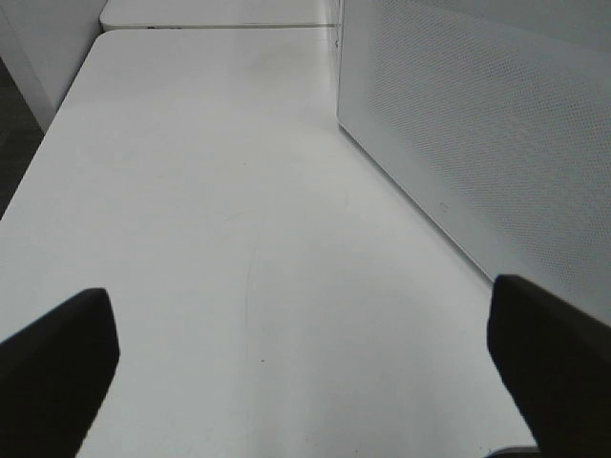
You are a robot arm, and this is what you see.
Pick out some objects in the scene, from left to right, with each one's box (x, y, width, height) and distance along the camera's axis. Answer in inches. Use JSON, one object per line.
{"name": "gray panel", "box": [0, 0, 106, 131], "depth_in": 22.7}
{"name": "gray panel", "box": [338, 0, 273, 323], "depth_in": 13.3}

